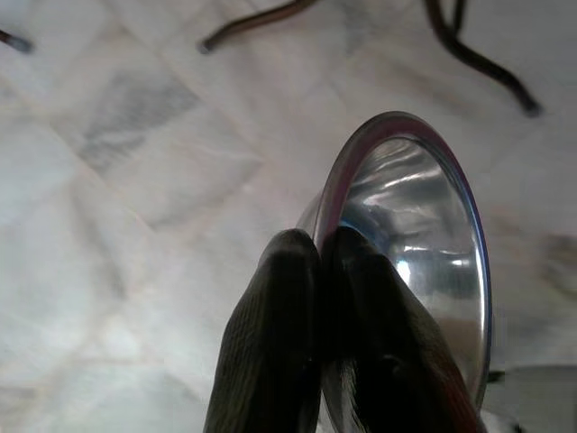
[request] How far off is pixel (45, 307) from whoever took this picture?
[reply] 716mm
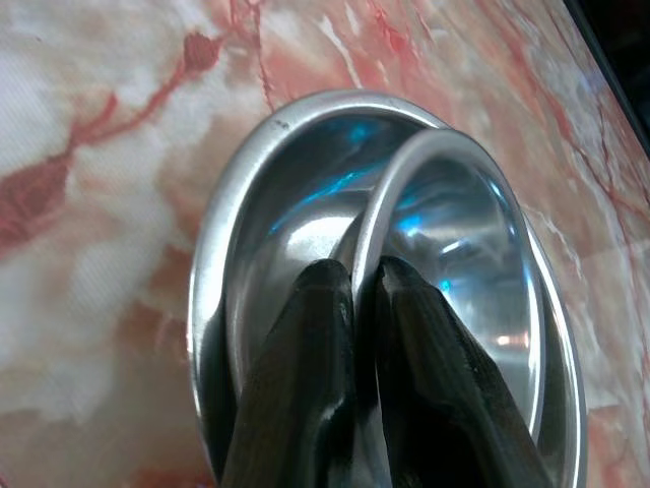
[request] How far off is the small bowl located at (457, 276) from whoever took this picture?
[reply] 167mm
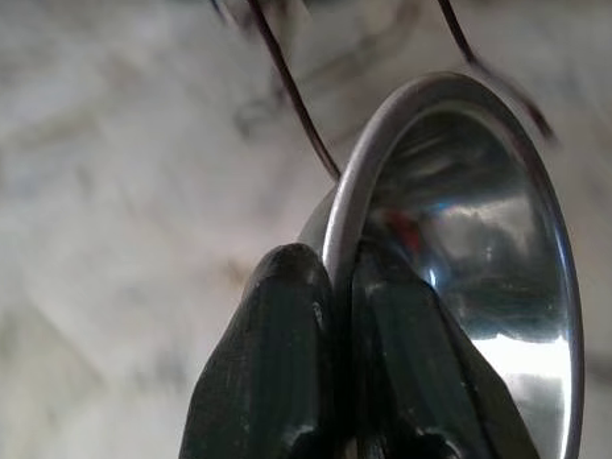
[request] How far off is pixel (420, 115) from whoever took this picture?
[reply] 117mm
